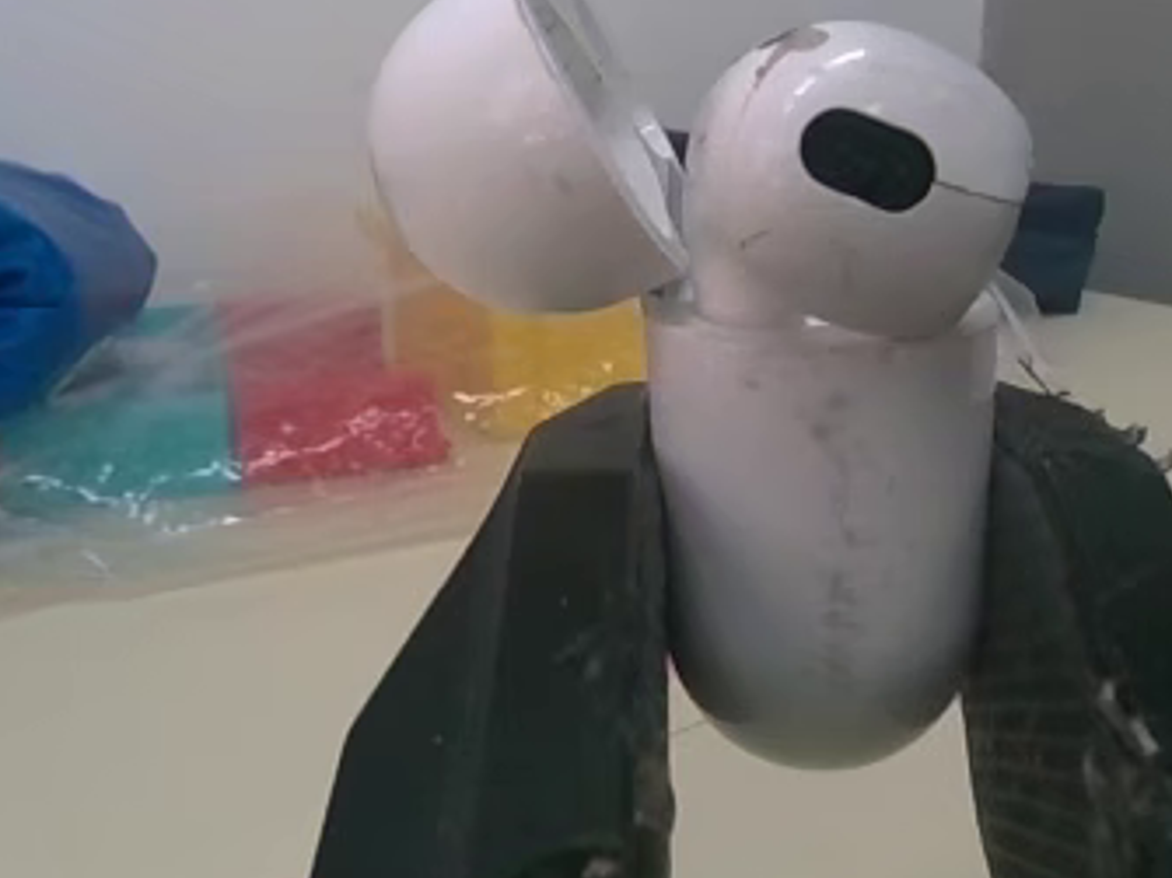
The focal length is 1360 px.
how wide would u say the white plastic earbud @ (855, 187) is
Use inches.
0.7 inches
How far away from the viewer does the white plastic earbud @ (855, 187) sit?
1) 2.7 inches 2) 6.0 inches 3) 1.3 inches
1)
